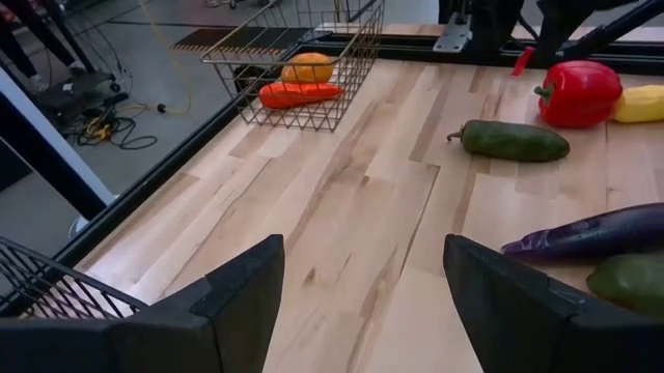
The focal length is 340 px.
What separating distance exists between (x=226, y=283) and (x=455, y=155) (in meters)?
0.41

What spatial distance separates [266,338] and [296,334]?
0.23 meters

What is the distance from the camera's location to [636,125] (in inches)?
16.62

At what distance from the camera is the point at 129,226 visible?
0.43 metres

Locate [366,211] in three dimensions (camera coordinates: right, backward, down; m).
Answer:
(0.037, -0.389, 0.026)

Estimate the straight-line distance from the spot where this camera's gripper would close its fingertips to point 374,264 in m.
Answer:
0.24

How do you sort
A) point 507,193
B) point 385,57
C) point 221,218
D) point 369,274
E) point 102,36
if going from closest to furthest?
point 369,274, point 507,193, point 221,218, point 385,57, point 102,36

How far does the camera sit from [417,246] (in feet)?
1.14

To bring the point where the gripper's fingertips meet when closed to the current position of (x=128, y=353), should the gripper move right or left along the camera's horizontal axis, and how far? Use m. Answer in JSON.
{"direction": "left", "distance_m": 0.034}

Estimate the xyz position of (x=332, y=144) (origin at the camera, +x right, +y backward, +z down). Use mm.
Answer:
(-3, -489, -65)

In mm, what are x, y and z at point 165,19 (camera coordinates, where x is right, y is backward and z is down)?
(-2089, -4102, -2103)

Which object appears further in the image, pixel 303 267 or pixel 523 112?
pixel 523 112

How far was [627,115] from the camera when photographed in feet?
1.36

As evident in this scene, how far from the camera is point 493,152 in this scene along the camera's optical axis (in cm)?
41.5

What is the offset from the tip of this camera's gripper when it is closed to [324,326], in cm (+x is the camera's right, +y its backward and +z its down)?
(-2.0, -19.1, 10.4)

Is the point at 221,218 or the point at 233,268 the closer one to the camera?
the point at 233,268

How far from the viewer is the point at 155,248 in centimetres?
39.8

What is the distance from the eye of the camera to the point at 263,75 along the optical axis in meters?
0.61

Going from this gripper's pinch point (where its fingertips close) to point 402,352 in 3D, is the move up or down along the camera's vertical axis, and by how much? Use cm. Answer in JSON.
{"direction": "down", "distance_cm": 11.6}

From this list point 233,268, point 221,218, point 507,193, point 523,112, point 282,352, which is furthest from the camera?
point 523,112

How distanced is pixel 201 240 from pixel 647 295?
0.41 metres

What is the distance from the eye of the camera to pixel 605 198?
1.156 ft

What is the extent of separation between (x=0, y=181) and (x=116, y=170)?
2.360ft

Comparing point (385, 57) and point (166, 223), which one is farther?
point (385, 57)

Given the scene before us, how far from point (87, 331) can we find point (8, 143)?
5.999 feet

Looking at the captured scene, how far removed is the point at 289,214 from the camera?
0.40m

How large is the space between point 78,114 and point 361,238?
3076 millimetres
